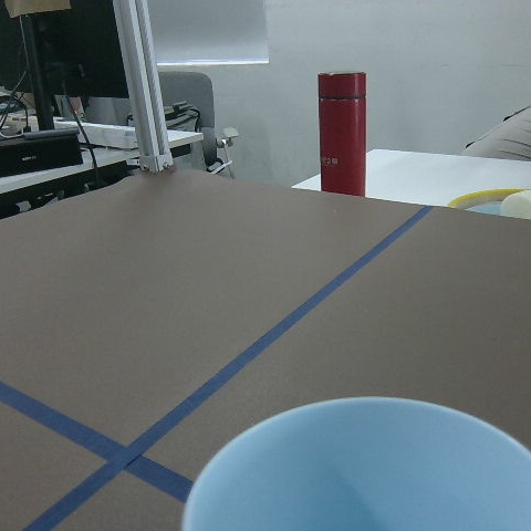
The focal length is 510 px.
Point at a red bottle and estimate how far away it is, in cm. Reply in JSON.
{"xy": [341, 89], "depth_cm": 64.7}
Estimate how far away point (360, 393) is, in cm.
27.5
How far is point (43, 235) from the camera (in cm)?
51.6
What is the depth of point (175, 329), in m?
0.343
